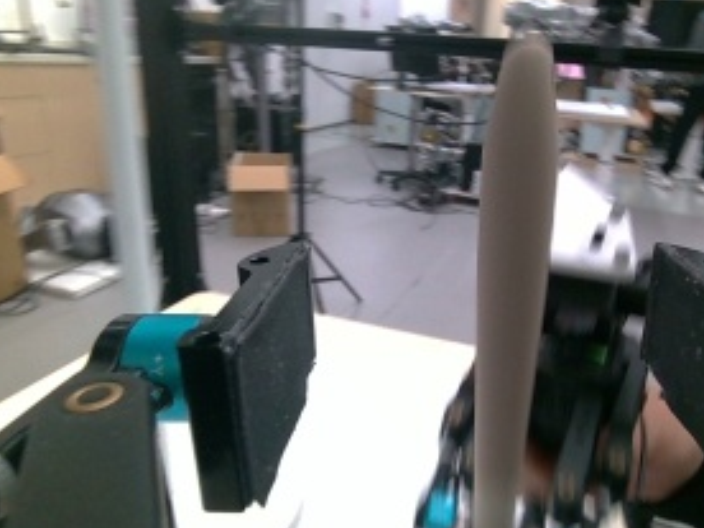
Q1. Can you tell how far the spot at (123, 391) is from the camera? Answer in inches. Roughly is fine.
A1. The depth is 3 inches.

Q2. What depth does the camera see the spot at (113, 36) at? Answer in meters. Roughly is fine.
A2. The spot at (113, 36) sits about 0.32 meters away.

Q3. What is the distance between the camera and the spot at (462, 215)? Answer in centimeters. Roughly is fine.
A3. 343 centimeters or so.

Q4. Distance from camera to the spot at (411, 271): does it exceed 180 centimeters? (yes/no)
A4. Yes

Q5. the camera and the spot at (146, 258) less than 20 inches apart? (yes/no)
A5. Yes

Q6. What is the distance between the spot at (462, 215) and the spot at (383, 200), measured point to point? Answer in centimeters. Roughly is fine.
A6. Approximately 54 centimeters.

